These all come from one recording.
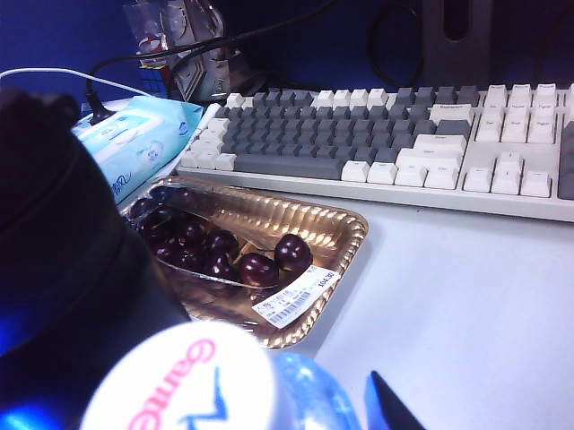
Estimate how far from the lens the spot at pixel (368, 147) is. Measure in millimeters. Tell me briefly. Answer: 366 mm.
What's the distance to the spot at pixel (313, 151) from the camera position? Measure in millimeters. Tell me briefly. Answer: The camera is 389 mm from the spot at pixel (313, 151).
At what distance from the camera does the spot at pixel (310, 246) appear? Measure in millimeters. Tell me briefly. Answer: Roughly 341 mm.
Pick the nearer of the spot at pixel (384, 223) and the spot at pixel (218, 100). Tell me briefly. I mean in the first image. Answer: The nearer one is the spot at pixel (384, 223).
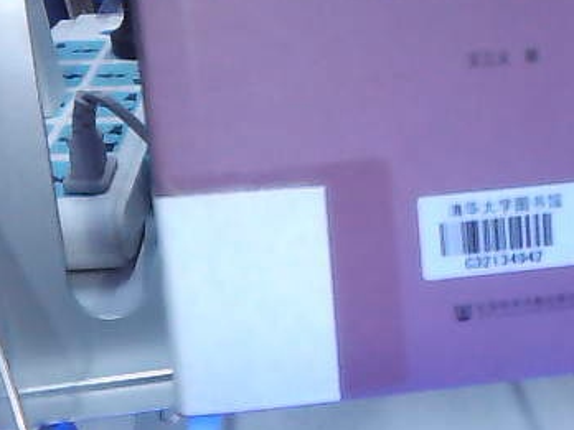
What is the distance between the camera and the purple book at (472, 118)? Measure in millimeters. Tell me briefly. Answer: 155 mm or so.
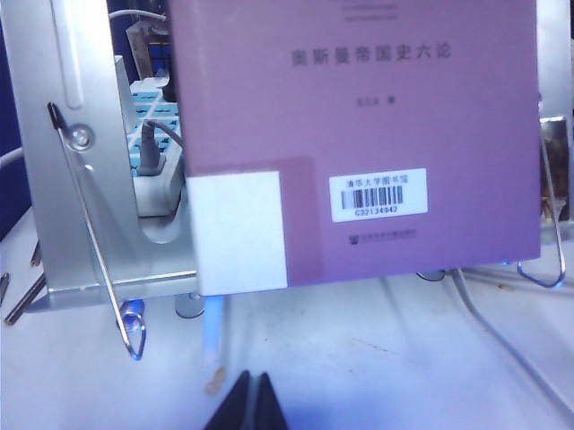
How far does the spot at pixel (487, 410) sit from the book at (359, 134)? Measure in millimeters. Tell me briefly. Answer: Straight line: 159 mm.
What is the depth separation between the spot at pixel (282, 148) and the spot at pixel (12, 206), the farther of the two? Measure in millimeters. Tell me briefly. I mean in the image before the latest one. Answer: Just about 39 mm.
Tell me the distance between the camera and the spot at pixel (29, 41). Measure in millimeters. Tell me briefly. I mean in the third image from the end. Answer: About 583 mm.
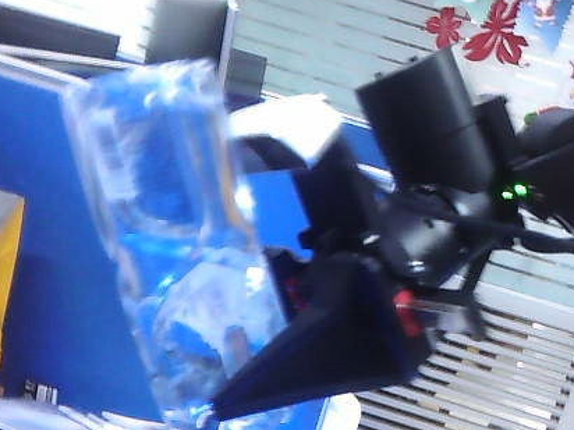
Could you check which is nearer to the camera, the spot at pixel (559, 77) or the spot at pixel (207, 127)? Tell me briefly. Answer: The spot at pixel (207, 127), it seems.
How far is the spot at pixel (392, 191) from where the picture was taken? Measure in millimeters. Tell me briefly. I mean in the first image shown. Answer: The camera is 335 mm from the spot at pixel (392, 191).
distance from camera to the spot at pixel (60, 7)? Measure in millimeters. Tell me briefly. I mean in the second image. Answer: 613 mm from the camera.
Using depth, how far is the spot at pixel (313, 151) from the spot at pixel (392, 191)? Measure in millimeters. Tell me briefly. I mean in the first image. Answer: Around 91 mm.
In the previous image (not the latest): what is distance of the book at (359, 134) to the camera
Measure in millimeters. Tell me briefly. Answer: Close to 156 mm.
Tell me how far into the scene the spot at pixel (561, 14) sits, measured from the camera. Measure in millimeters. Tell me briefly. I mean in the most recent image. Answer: About 1753 mm from the camera.
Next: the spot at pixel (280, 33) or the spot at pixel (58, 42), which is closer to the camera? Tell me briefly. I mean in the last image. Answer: The spot at pixel (58, 42) is nearer the lens.
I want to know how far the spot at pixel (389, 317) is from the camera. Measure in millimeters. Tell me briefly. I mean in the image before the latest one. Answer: Close to 259 mm.
